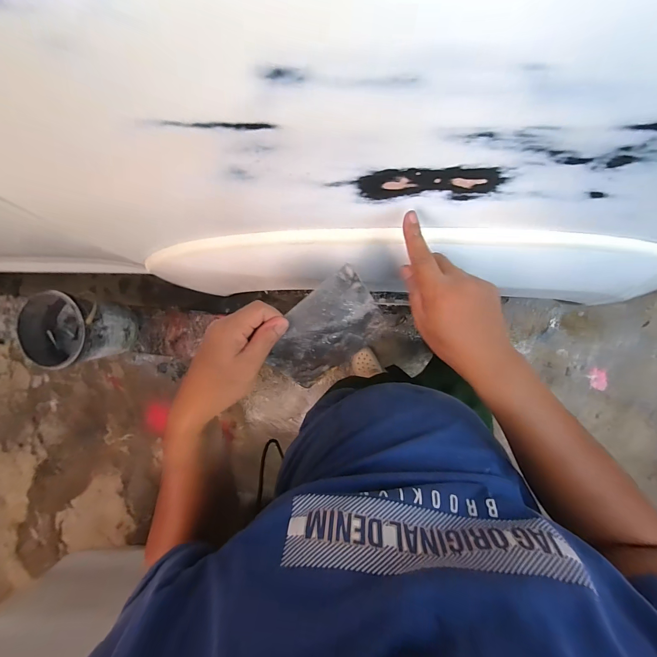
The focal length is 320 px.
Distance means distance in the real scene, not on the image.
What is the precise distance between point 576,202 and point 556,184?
4.1 centimetres

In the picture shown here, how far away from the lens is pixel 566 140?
0.847 feet

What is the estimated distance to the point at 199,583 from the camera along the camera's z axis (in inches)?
8.84

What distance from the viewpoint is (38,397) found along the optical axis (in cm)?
175.3

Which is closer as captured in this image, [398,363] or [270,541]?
[270,541]

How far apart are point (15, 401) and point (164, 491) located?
2.115 metres

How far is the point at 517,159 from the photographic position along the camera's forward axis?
27.7cm

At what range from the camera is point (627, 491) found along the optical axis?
30.4 centimetres

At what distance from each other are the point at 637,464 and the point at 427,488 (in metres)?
1.548

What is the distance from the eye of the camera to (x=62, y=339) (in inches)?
41.76

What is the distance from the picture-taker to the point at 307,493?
0.913 ft

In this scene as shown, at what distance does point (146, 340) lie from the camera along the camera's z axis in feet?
3.856

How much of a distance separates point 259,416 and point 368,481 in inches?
52.56

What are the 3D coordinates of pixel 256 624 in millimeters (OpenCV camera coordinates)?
(-44, 182, 196)

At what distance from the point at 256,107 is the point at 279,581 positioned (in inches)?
13.42

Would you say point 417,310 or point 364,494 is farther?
point 417,310

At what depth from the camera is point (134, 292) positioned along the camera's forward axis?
162.4cm

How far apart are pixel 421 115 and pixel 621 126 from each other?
15.7cm

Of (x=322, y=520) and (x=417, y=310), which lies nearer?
(x=322, y=520)

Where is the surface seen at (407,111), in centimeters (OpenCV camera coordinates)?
(5.9, -16.2, 23.8)

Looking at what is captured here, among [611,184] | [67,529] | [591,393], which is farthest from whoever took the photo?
[67,529]

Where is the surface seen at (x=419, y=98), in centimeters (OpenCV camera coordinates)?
(6.6, -16.6, 23.0)

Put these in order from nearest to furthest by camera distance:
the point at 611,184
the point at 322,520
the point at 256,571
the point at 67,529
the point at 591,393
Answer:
the point at 256,571, the point at 322,520, the point at 611,184, the point at 591,393, the point at 67,529
